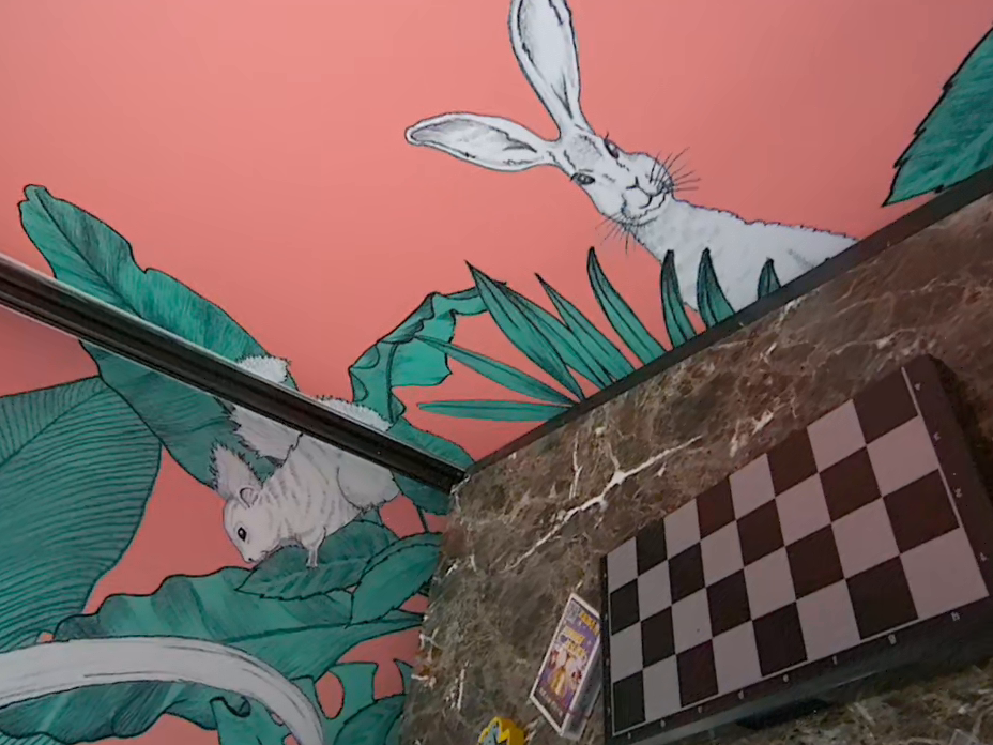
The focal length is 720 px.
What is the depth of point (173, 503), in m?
0.812
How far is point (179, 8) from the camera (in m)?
0.498
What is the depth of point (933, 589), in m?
0.340
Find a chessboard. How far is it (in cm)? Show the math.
Location: (829, 580)
Edge pixels: (735, 472), (832, 701)
Size in pixels = √((832 − 735)² + (701 − 472)²) = 249 px
True size ≈ 14.3 cm
Depth = focal length × true size / size in pixels = 720 × 14.3 / 249 = 41.3 cm
